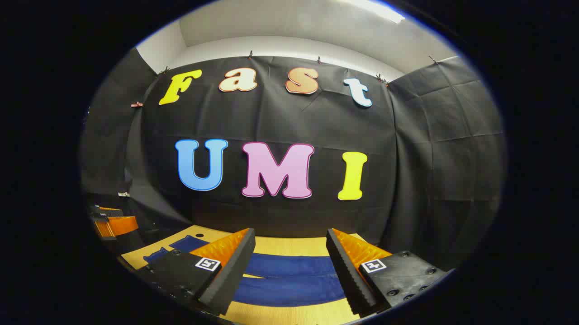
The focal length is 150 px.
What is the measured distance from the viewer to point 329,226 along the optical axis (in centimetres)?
79.0

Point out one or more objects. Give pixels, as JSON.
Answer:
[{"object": "jeans", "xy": [289, 280]}]

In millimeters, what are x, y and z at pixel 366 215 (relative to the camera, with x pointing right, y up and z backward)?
(497, -364, -810)

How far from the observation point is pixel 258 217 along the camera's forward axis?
76.0 cm

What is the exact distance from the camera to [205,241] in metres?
0.626

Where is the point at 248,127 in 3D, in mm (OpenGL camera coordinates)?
(-229, 241, -750)

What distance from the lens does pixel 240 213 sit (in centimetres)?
75.5

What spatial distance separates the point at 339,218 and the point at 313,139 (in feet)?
1.802

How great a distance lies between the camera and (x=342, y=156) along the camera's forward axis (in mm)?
775

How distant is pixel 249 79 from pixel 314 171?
0.775 meters

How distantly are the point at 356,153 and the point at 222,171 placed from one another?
0.767 m

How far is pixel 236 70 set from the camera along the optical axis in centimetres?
75.0

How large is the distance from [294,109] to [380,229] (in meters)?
1.104

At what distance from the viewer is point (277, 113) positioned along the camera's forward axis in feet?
2.418

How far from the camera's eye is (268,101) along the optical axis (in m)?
0.729
